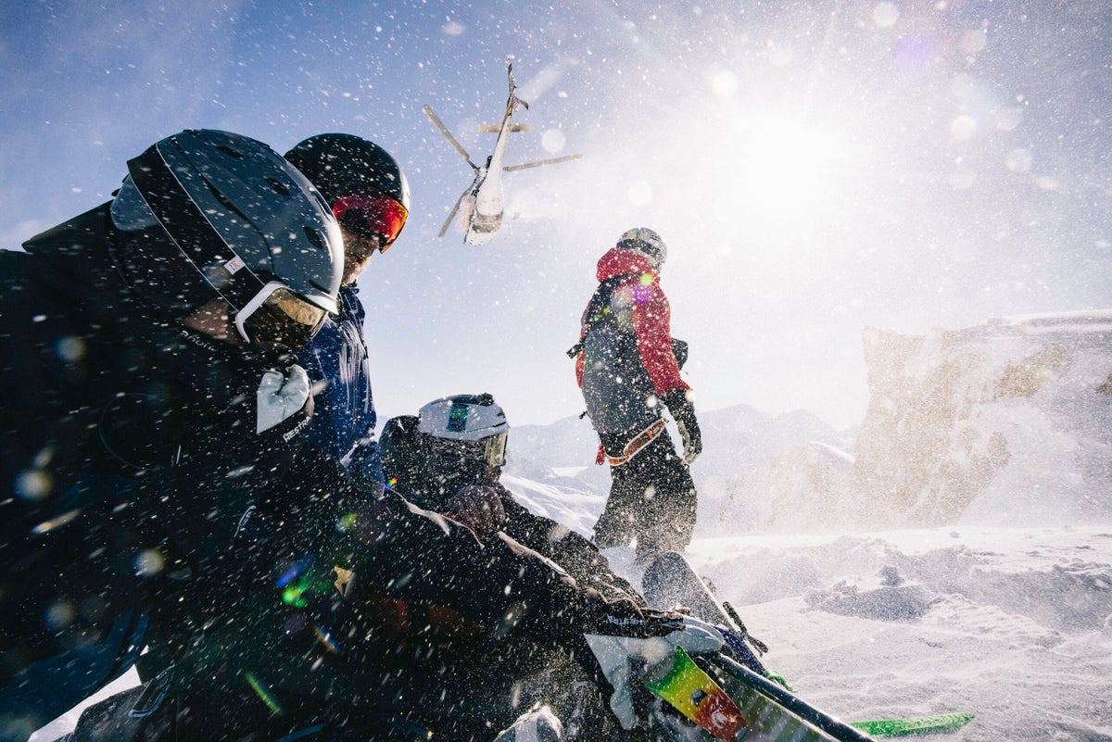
I need to know if the spot at pixel (645, 344) is closer than 60 cm to the camera. Format: JSON
=> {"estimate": false}
Roughly how far is the spot at pixel (211, 455) from the mirrored goggle lens at (283, 320) in the actual scene (cm)? Format: JSON
=> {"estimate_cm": 17.8}
How do the orange-tinted goggle lens at (372, 216) and the gray ski helmet at (221, 224) compare, which is closer to the camera? Format: JSON
=> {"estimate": "gray ski helmet"}
The gray ski helmet at (221, 224) to the orange-tinted goggle lens at (372, 216), how far (cm)? Format: JSON
=> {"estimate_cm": 47.9}
Along the viewing direction, how far away is the spot at pixel (211, 455) (cm)? Format: JSON
=> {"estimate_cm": 55.5}
What's the range from the camera to the mirrored goggle lens at (283, 320) (cm)? Format: JSON
=> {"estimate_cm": 61.1}
